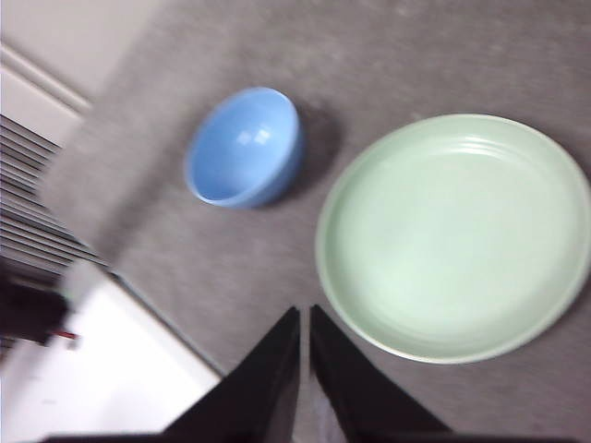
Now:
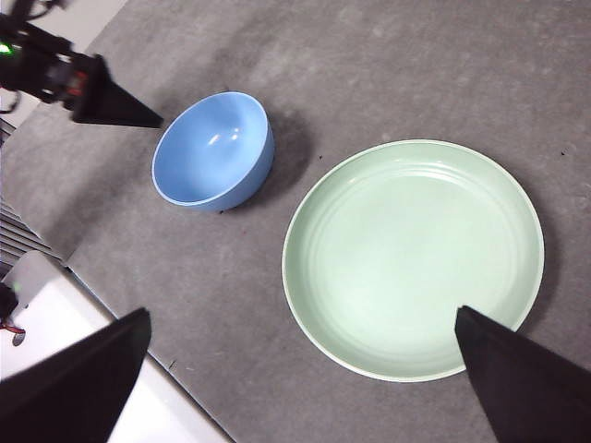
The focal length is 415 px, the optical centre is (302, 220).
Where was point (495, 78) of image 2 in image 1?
[530, 43]
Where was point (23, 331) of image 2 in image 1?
[80, 337]
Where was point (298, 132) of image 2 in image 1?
[327, 121]
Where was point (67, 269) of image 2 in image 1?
[114, 275]
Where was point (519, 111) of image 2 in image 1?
[559, 74]
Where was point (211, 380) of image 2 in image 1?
hidden
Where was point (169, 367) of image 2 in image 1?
[214, 363]
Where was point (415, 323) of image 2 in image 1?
[461, 304]
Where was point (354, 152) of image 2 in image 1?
[385, 135]
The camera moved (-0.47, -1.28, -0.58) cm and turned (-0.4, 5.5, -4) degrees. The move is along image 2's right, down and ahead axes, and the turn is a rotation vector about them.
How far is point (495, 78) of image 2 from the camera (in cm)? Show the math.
In image 1: (530, 43)
Lens distortion: small
Corrected for the turn = (530, 43) rotated by (0.4, -5.5, 4) degrees = (492, 62)
Parallax in y = 62 - 78 = -16 px
Pixels from centre = 62 - 220 = -158 px
Depth = (focal length * move down - pixels from centre * move ahead) / parallax = (415 * (-1.28) - (-158) * (-0.58)) / (-16) = (-531.2 - 91.64) / (-16) = -622.84 / (-16) = 38.9 cm
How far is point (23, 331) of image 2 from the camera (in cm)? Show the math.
In image 1: (80, 337)
Lens distortion: small
Corrected for the turn = (80, 337) rotated by (0.4, -5.5, 4) degrees = (18, 323)
Parallax in y = 323 - 331 = -8 px, too small to triangulate
Depth ≈ 47.3 cm
